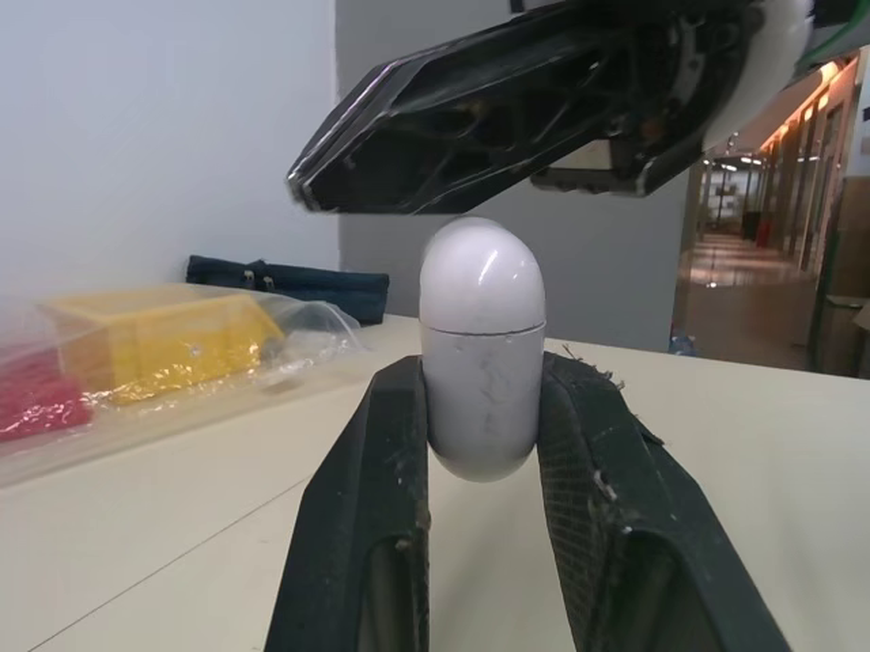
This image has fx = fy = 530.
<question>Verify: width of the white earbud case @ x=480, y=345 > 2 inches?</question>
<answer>No.</answer>
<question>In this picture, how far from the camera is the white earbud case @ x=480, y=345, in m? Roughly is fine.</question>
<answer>0.08 metres.</answer>
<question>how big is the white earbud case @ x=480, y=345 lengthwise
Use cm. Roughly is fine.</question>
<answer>4 centimetres.</answer>
